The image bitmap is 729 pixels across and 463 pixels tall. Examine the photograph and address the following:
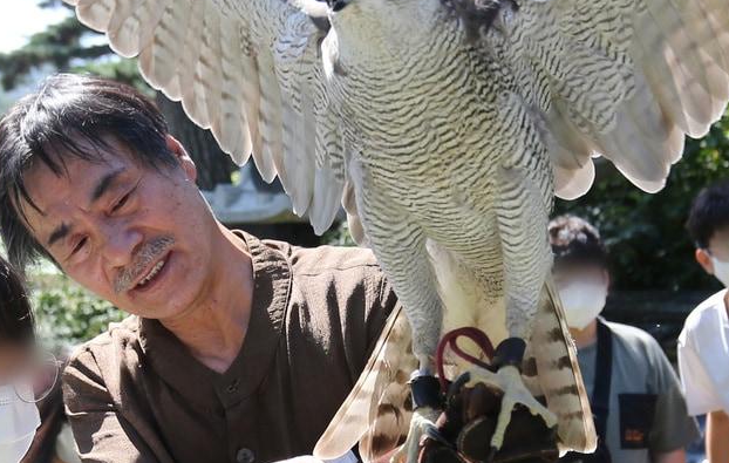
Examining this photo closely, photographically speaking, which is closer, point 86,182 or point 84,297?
point 86,182

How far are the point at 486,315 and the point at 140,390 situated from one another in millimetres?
865

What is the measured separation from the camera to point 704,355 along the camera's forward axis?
4438 millimetres

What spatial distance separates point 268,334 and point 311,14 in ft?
2.75

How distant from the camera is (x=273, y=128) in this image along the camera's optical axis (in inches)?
115

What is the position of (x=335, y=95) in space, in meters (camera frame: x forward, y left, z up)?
(2.59, 0.06, 0.27)

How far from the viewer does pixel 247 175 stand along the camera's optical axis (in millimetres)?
7394

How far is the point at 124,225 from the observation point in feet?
6.43

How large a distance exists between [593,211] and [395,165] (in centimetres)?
752

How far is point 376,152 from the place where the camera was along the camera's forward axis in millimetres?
2603

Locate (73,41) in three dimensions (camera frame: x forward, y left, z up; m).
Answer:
(20.99, 4.73, 3.08)

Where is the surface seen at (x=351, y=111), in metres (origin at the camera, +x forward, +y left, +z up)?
(2.58, 0.03, 0.24)

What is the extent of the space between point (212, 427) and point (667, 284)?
26.7ft

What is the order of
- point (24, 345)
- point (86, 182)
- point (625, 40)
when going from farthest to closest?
point (625, 40)
point (86, 182)
point (24, 345)

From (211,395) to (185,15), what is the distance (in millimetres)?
1128

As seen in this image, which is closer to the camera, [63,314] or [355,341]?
[355,341]

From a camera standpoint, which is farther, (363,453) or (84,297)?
(84,297)

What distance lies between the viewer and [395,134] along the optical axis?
254cm

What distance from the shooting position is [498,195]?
2530mm

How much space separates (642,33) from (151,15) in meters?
1.12

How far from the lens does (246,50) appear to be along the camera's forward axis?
2.85 meters

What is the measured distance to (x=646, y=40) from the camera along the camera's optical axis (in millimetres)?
2558

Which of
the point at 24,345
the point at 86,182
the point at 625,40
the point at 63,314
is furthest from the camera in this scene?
the point at 63,314
